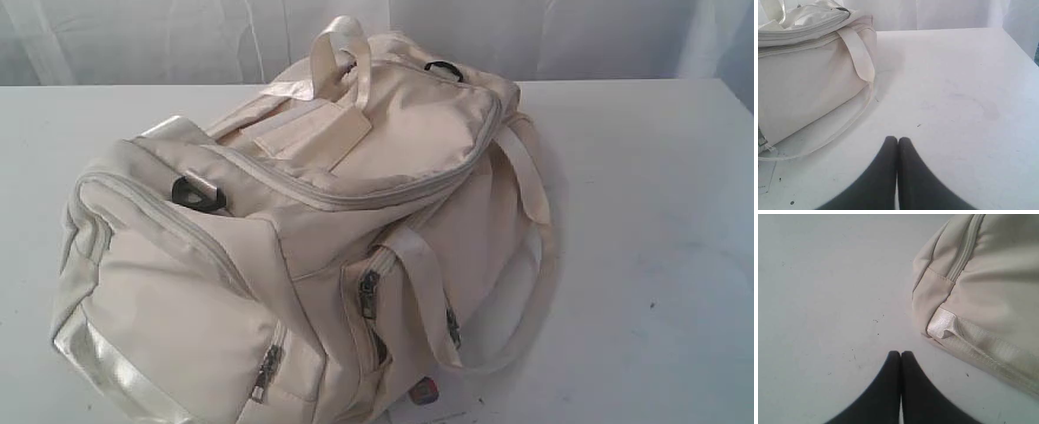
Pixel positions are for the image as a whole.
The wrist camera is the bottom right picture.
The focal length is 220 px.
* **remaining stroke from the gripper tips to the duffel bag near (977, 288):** 15.0 centimetres
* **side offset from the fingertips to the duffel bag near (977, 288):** right 9.4 centimetres
